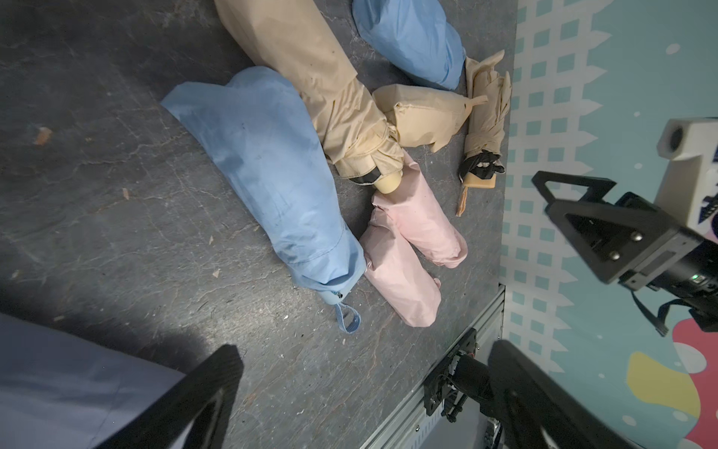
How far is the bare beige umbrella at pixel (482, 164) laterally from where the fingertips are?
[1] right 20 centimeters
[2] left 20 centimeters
1
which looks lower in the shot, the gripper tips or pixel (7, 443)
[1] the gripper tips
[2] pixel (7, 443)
2
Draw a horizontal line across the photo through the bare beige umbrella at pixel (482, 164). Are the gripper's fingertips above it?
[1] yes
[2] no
2
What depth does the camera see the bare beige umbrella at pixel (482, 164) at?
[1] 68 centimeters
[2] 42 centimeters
2
